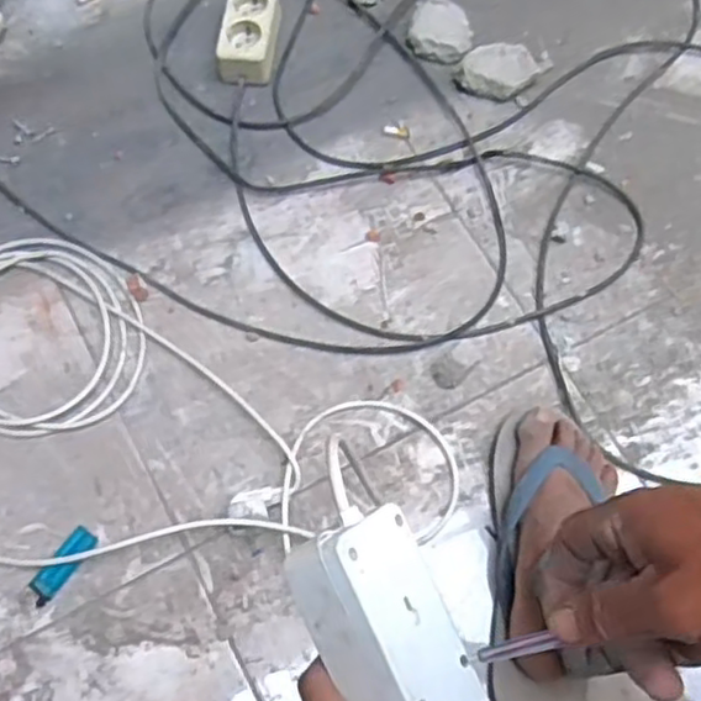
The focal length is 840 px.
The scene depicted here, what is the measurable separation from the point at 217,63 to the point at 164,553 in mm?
533

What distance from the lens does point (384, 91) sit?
941mm

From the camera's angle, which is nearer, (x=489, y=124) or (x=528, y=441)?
(x=528, y=441)

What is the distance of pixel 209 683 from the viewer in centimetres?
70.3

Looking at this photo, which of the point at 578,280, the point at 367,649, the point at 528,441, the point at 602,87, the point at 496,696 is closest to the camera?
the point at 367,649

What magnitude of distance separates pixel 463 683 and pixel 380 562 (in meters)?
0.071

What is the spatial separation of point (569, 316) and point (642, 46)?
348 millimetres

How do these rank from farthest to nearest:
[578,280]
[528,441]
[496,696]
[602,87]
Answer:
1. [602,87]
2. [578,280]
3. [528,441]
4. [496,696]

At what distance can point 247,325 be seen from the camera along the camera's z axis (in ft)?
2.727

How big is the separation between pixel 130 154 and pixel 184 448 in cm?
34.2

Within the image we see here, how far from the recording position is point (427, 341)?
2.710ft

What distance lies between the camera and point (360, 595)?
347 millimetres

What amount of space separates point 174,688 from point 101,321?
0.359 m

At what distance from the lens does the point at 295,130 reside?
3.027 feet

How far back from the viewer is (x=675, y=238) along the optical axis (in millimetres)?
876

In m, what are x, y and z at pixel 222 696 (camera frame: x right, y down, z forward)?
(-0.110, 0.298, 0.699)

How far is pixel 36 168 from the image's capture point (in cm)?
90.6

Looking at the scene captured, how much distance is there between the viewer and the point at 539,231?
87.6cm

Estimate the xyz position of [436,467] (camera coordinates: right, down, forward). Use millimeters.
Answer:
(80, 110, 776)

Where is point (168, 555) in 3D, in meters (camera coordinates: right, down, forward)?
(-0.165, 0.187, 0.743)

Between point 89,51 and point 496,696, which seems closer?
point 496,696

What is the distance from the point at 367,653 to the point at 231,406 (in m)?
0.468
